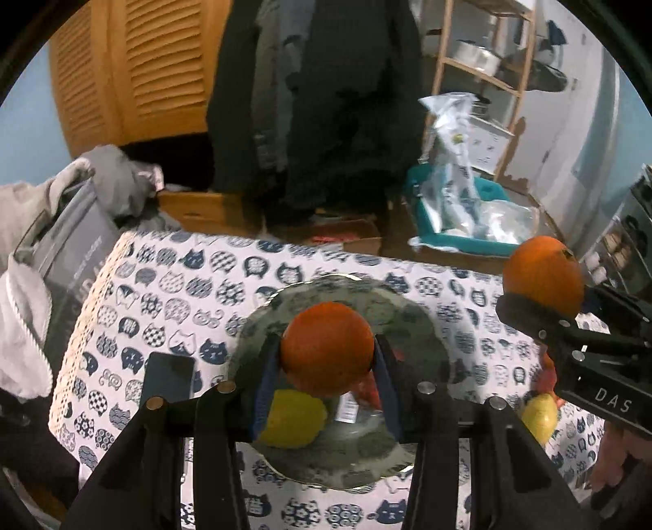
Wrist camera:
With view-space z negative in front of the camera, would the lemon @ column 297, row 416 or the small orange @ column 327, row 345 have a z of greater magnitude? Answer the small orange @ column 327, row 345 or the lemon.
The lemon
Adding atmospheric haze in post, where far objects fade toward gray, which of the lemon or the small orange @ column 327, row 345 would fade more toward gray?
The lemon
